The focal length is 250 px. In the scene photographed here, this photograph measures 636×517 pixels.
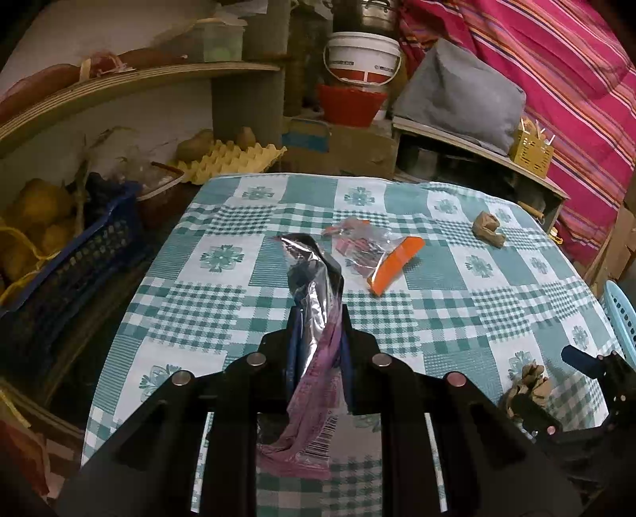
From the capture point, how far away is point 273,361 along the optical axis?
7.6cm

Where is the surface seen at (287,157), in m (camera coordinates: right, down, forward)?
(-0.100, -0.311, 0.751)

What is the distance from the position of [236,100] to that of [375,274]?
2.416 feet

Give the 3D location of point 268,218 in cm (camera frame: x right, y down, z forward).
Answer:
(-6.5, -4.6, 31.7)

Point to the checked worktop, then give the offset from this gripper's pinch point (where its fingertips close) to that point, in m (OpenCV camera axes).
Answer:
(457, 303), offset (0.149, 0.018, 0.097)

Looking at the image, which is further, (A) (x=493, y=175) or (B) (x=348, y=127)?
(A) (x=493, y=175)

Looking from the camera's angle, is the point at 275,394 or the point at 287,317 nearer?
the point at 275,394

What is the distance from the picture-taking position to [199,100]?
0.607 m

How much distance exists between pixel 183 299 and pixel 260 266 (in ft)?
0.284

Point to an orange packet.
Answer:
[391,264]

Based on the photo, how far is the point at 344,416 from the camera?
0.142 meters

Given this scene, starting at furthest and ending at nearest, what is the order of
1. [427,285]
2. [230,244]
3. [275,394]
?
[230,244] → [427,285] → [275,394]

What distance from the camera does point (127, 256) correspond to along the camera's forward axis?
0.309 metres

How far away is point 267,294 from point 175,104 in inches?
26.18

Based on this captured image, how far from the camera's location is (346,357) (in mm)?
81

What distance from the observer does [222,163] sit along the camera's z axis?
0.583 metres

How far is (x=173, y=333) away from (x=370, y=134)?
0.676 meters

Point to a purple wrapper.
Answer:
(315, 358)

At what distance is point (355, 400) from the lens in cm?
6.2

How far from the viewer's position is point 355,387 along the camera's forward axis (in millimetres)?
66
